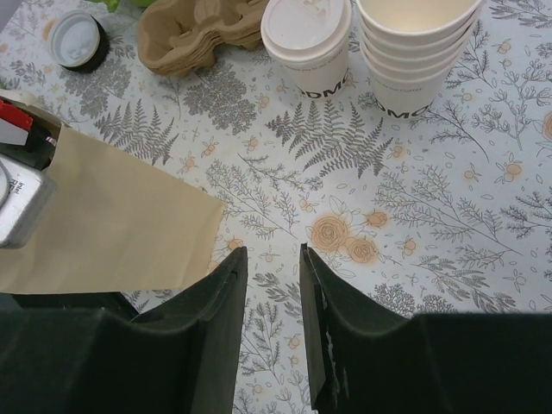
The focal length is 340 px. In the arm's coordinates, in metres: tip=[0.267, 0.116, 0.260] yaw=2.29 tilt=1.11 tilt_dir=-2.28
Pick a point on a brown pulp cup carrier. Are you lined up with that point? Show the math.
Brown pulp cup carrier: pixel (181, 32)
Where the gripper would land if it went straight down: (337, 274)
Error right in the picture ≈ -0.204 m
Error up in the picture ≈ 0.338 m
Picture right, in the arm's axes = (cos(yaw), sin(yaw)) = (cos(2.29), sin(2.29)) = (-0.659, 0.752)
Picture up, in the arm's axes = (-sin(yaw), cos(yaw)) = (-0.752, -0.659)
Move = error right × picture right + error up × picture up = -0.204 × (-0.659, 0.752) + 0.338 × (-0.752, -0.659) = (-0.120, -0.376) m
Target = tip + move = (0.267, 0.116) + (-0.120, -0.376) = (0.147, -0.260) m
Distance to move = √((-0.120)² + (-0.376)²) = 0.395 m
Lined up (within 0.02 m)? 0.395 ≥ 0.02, so no
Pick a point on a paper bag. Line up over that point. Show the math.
Paper bag: pixel (123, 226)
Where the gripper would land if it went straight down: (337, 274)
Error right in the picture ≈ -0.167 m
Error up in the picture ≈ 0.037 m
Picture right, in the arm's axes = (cos(yaw), sin(yaw)) = (cos(2.29), sin(2.29)) = (-0.659, 0.752)
Picture up, in the arm's axes = (-sin(yaw), cos(yaw)) = (-0.752, -0.659)
Move = error right × picture right + error up × picture up = -0.167 × (-0.659, 0.752) + 0.037 × (-0.752, -0.659) = (0.082, -0.150) m
Target = tip + move = (0.267, 0.116) + (0.082, -0.150) = (0.349, -0.034) m
Distance to move = √(0.082² + (-0.150)²) = 0.171 m
Lined up before the move (within 0.02 m)? 0.171 ≥ 0.02, so no
